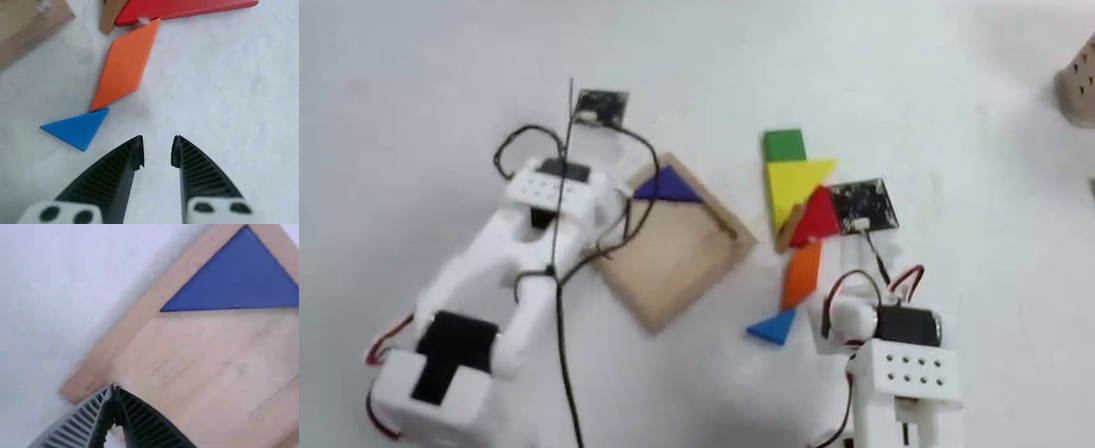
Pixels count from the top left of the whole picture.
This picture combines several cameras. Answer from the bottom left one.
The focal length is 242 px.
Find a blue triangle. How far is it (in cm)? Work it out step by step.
Pixel: (240, 279)
Opposite edges: (227, 242), (230, 309)
Apparent size = sqrt((230 - 227)**2 + (309 - 242)**2) = 67 px
Actual size ~ 2.8 cm
Distance from the camera = focal length * actual size / apparent size = 242 * 2.8 / 67 = 10.1 cm
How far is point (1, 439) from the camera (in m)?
0.126
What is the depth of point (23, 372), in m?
0.114
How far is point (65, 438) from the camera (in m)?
0.092
